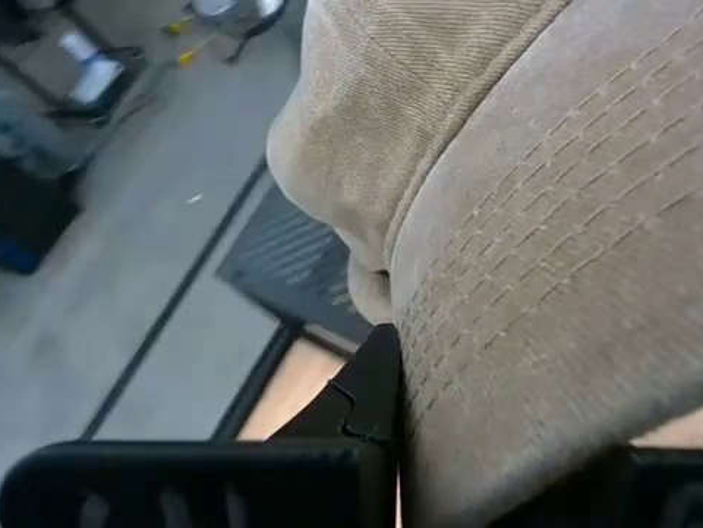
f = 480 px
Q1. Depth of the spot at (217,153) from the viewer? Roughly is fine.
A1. Depth: 238 cm.

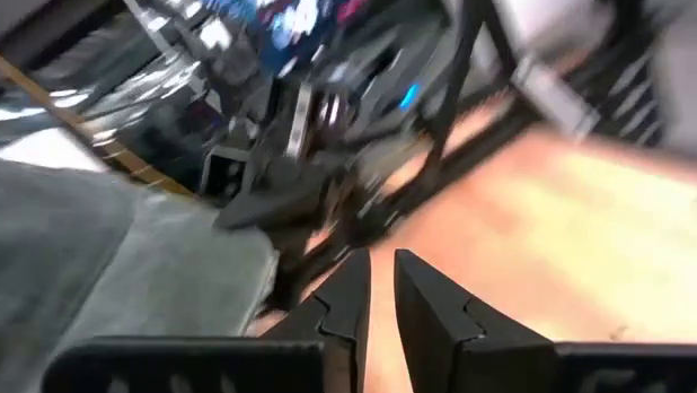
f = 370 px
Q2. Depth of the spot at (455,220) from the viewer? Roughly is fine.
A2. Depth: 59 cm.

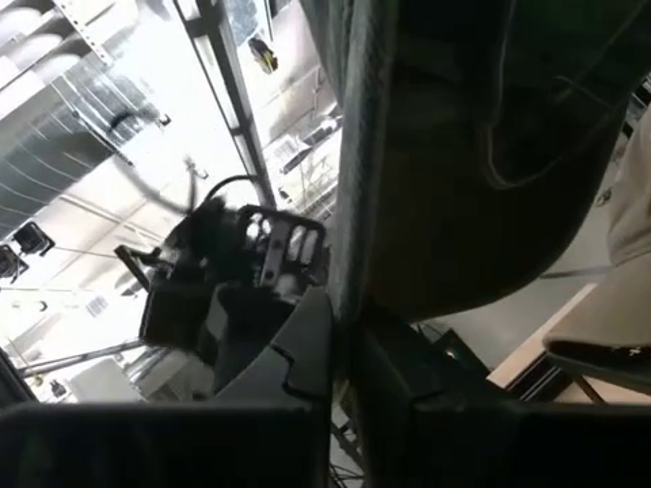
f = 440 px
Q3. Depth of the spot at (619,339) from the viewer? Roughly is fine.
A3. Depth: 25 cm.

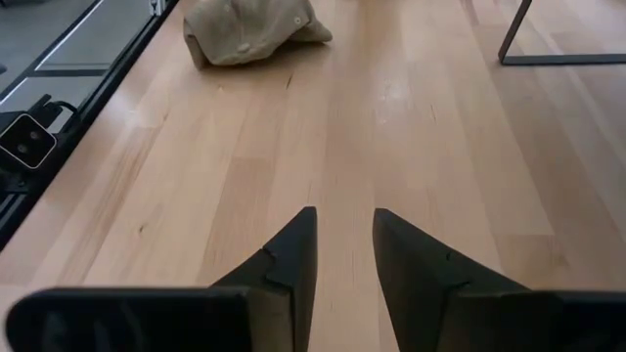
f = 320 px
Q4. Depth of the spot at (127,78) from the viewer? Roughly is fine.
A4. Depth: 42 cm.

